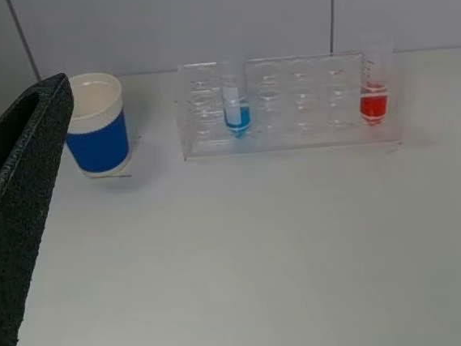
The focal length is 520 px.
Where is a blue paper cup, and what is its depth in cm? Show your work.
Location: (96, 138)
Opposite edges: (89, 73), (101, 175)
Apparent size = √((101 - 89)² + (175 - 73)²) = 103 px
Physical size ≈ 10.9 cm
Distance from the camera = focal length · physical size / apparent size = 520 · 10.9 / 103 = 55.0 cm
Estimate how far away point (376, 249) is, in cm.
45.2
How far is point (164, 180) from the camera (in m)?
0.547
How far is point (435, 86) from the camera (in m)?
0.616
